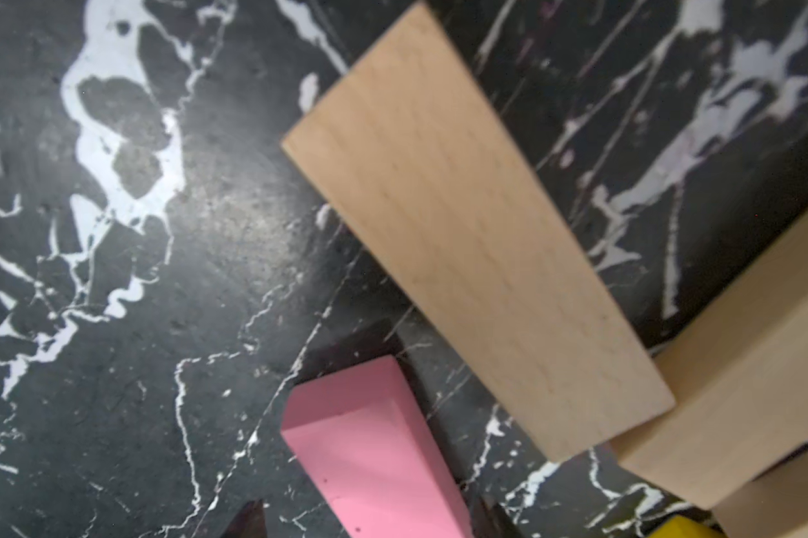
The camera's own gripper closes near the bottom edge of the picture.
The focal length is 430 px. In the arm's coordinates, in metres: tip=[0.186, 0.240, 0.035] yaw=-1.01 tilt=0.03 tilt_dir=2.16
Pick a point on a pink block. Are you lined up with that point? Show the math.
Pink block: pixel (375, 472)
Spot straight below the gripper: (377, 480)
Gap right in the picture ≈ -0.001 m
Gap up in the picture ≈ 0.003 m
Picture right, in the arm's axes = (cos(yaw), sin(yaw)) = (cos(-1.01), sin(-1.01)) = (0.532, -0.847)
Picture up, in the arm's axes = (-sin(yaw), cos(yaw)) = (0.847, 0.532)
Move = gap right × picture right + gap up × picture up = -0.001 × (0.532, -0.847) + 0.003 × (0.847, 0.532) = (0.002, 0.002) m
New position = tip + move = (0.186, 0.240) + (0.002, 0.002) = (0.188, 0.242) m
Distance to move = √(0.002² + 0.002²) = 0.003 m
Lined up (within 0.02 m)? 0.003 < 0.02, so yes
